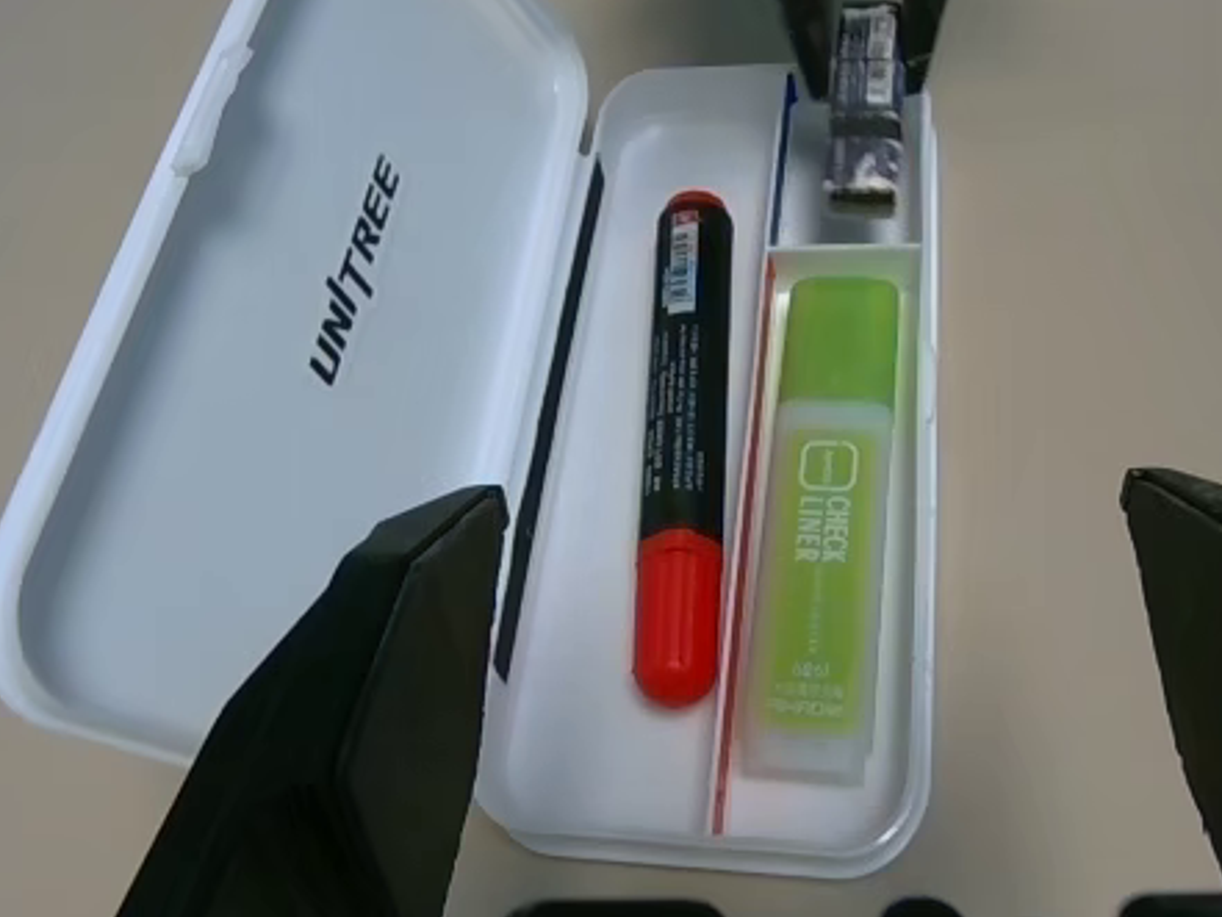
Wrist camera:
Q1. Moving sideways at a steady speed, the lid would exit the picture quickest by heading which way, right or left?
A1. left

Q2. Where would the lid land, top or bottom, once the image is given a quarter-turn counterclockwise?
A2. bottom

